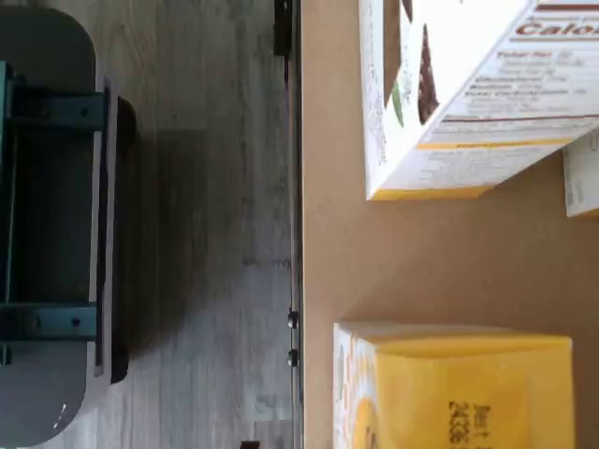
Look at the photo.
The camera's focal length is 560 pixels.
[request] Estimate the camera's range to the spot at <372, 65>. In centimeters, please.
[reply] 21.7 cm
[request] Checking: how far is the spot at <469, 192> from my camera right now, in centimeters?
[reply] 24.4 cm
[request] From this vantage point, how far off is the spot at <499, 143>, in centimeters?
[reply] 16.7 cm
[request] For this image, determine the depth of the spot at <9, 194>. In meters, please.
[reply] 0.600 m
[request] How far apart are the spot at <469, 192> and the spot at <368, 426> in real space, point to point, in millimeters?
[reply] 139 mm
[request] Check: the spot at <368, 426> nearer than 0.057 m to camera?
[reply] no
